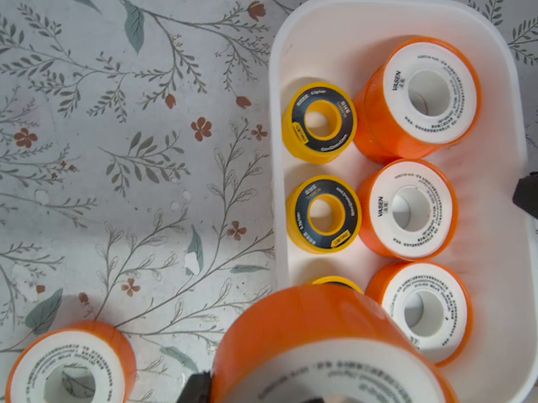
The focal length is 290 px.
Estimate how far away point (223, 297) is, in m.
0.22
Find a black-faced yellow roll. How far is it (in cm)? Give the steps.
Location: (316, 147)
Edges: (301, 159), (337, 88)
Size in the image = sqrt((337 - 301)^2 + (159 - 88)^2) = 80 px
Actual size ≈ 5.7 cm
Distance from the camera = focal length * actual size / size in the image = 290 * 5.7 / 80 = 20.7 cm
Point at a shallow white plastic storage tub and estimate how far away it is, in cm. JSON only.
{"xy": [342, 34], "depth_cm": 20.5}
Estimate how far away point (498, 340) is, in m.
0.19
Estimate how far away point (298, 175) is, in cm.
22.7
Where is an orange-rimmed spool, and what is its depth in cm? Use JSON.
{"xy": [316, 342], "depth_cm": 6.6}
